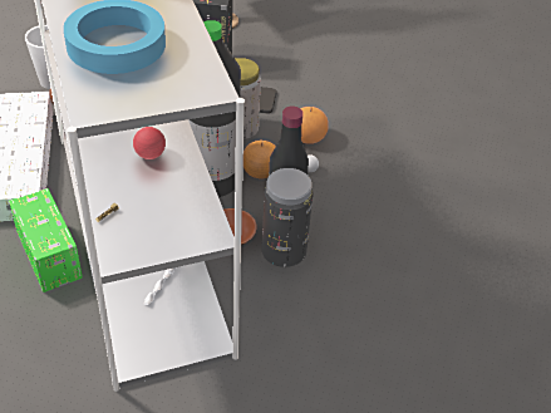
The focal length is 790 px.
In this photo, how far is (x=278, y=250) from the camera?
120.4 centimetres

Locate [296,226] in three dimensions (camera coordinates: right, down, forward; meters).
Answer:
(0.031, 0.030, 1.167)

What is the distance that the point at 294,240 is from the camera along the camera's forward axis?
46.77 inches

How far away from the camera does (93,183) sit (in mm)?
1014

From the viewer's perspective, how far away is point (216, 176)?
1300mm

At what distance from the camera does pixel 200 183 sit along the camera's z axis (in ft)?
3.354

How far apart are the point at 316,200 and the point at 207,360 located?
14.35 inches

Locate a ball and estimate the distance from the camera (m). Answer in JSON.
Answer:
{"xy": [149, 142], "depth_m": 1.019}

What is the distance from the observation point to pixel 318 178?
4.520 feet

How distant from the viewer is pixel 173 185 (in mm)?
1018

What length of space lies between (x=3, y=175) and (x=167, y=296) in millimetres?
349

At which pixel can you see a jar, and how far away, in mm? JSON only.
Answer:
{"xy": [286, 217], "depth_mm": 1149}

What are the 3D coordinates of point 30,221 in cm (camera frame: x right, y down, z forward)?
(-36.1, 2.2, 118.0)

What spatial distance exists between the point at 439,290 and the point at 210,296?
35.2 centimetres

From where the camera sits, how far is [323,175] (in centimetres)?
138.5
